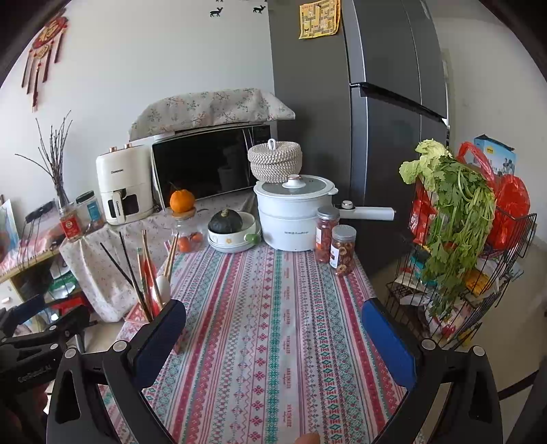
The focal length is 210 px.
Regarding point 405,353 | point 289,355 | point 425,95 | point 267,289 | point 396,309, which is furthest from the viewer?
point 425,95

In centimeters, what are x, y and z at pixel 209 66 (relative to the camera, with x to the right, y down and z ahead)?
(-32.3, -85.1, 73.2)

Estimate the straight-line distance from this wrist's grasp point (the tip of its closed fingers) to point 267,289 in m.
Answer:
0.371

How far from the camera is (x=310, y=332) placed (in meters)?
0.376

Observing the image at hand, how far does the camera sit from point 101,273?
63.9cm

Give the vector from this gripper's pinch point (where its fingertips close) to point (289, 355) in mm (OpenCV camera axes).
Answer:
(24, 169, 206)

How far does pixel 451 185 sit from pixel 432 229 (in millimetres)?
80

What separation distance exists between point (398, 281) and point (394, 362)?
1.819 feet

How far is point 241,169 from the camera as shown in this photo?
76.4 centimetres

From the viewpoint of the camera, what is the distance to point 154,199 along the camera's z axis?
74.5 cm

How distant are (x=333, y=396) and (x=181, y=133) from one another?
0.802 meters

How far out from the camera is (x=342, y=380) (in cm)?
27.5

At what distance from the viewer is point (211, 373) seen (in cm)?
30.4

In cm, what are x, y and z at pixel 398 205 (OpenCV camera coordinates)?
(53.5, -15.2, 79.4)

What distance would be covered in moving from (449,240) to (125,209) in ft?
3.063

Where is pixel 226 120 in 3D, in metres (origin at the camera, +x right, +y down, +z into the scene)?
(-0.167, -0.414, 0.626)

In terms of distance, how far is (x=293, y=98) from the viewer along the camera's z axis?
2.630ft

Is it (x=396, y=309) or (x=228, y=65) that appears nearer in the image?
(x=396, y=309)

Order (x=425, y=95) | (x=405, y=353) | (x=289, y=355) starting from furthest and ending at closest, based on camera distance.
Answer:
(x=425, y=95)
(x=289, y=355)
(x=405, y=353)

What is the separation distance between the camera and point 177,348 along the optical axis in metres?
0.340

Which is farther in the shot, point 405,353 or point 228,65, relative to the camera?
point 228,65

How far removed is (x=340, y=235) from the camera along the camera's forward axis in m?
0.459

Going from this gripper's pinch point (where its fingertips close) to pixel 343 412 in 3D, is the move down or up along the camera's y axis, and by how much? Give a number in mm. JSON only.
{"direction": "down", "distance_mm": 220}

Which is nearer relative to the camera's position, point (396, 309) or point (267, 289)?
point (267, 289)

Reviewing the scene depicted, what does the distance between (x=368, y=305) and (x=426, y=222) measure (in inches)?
16.57

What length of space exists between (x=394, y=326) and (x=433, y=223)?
0.282m

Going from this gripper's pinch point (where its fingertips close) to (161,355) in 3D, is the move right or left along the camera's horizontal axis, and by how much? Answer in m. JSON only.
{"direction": "left", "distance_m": 0.053}
